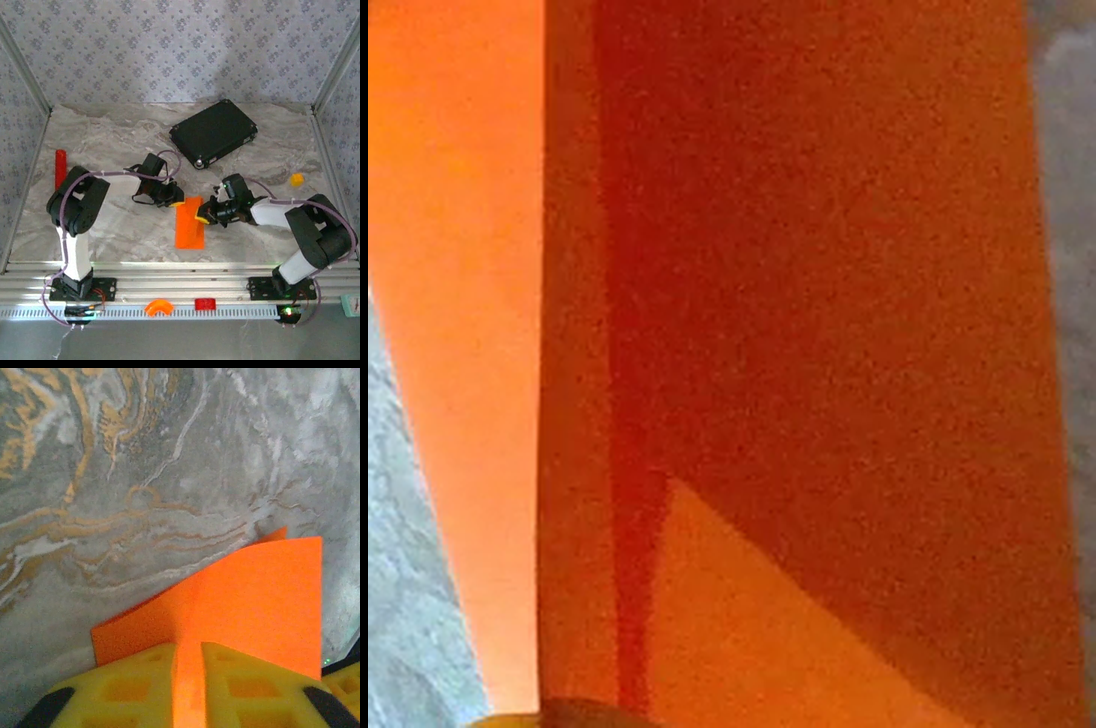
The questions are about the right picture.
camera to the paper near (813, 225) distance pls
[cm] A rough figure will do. Close to 9 centimetres.
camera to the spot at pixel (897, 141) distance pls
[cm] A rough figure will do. Close to 8 centimetres.
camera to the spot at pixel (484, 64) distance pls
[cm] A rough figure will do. Close to 11 centimetres.
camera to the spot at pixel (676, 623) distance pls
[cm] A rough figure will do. Close to 12 centimetres.
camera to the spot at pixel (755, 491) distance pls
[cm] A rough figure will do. Close to 11 centimetres.
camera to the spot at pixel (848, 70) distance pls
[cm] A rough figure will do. Close to 8 centimetres.
